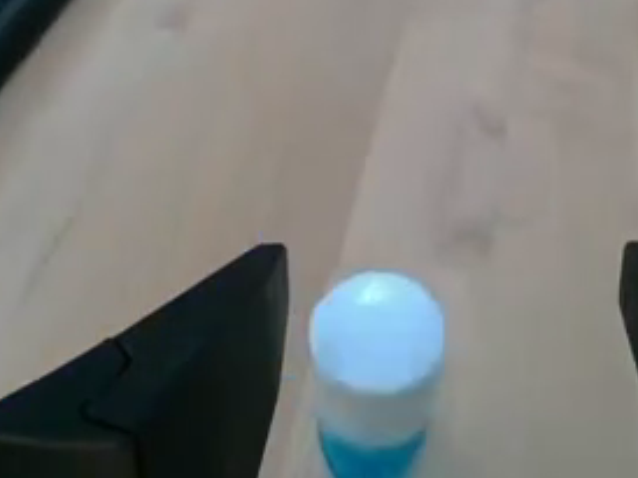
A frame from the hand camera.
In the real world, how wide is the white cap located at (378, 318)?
My estimate is 2.0 cm.
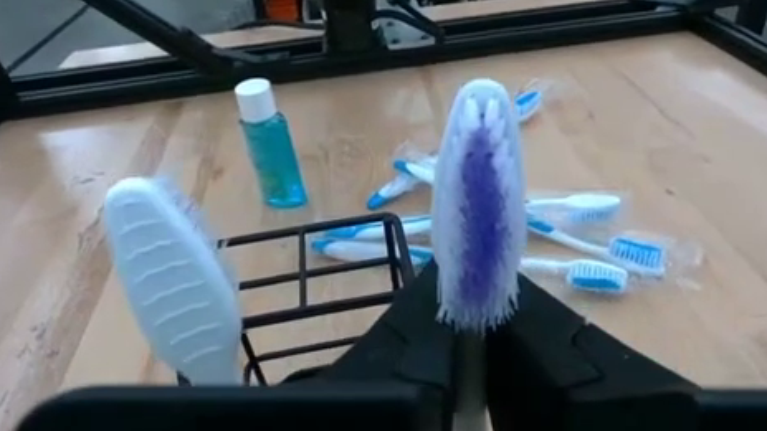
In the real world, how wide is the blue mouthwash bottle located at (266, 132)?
My estimate is 2.8 cm.
